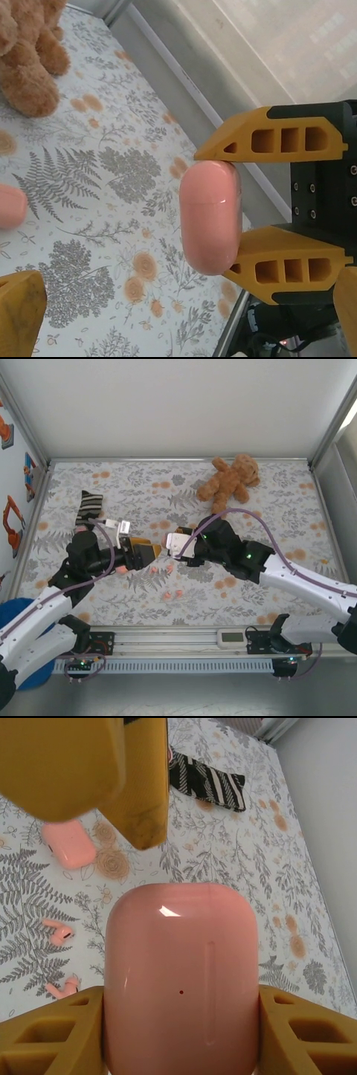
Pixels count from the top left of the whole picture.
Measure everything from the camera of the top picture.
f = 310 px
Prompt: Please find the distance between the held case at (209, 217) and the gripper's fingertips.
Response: The gap is 0.9 inches.

